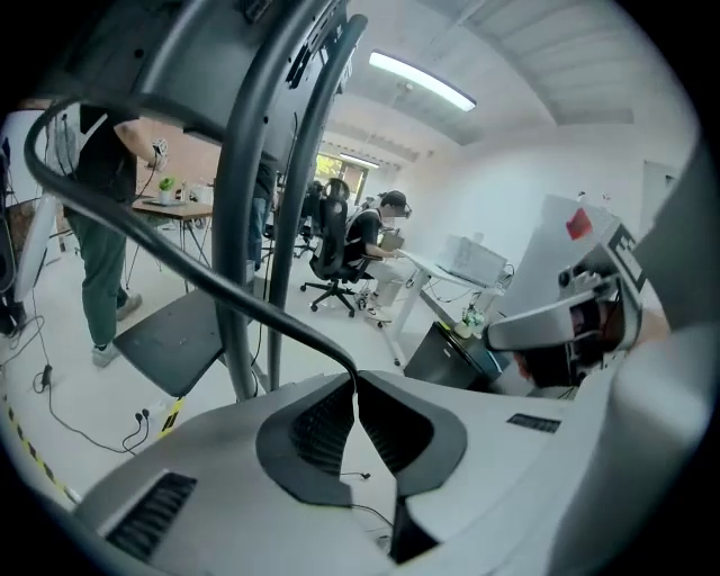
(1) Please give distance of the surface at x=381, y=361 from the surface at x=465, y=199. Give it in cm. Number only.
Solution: 270.3
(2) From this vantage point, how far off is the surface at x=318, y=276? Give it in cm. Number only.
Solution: 153.2
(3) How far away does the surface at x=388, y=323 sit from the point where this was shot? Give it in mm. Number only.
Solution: 1777
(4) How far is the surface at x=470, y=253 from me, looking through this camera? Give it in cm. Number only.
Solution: 102.4
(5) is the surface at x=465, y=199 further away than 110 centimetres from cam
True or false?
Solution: True
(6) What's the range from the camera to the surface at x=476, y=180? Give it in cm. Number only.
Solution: 205.9
